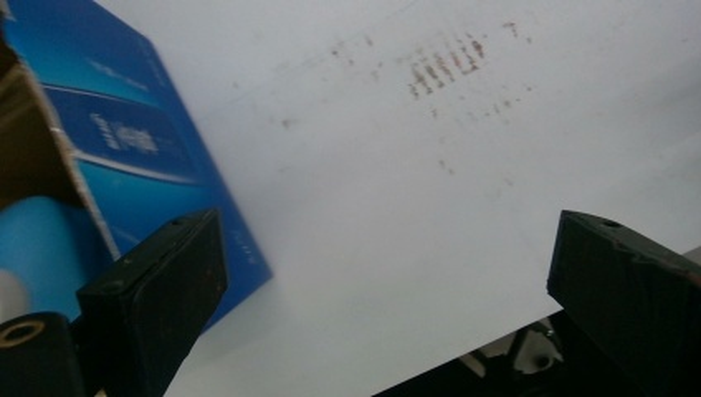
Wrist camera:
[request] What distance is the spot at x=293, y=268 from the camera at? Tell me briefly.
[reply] The z-distance from the camera to the spot at x=293, y=268 is 33.2 centimetres.
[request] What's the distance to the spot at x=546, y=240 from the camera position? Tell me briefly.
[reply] Along the camera's viewing axis, the spot at x=546, y=240 is 33.8 centimetres out.
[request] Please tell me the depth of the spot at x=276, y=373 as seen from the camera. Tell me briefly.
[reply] The camera is separated from the spot at x=276, y=373 by 34.3 centimetres.
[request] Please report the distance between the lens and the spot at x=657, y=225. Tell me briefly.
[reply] The distance between the lens and the spot at x=657, y=225 is 33.6 centimetres.
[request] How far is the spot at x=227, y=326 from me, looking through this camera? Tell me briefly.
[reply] Seen from the camera, the spot at x=227, y=326 lies at a depth of 33.8 centimetres.
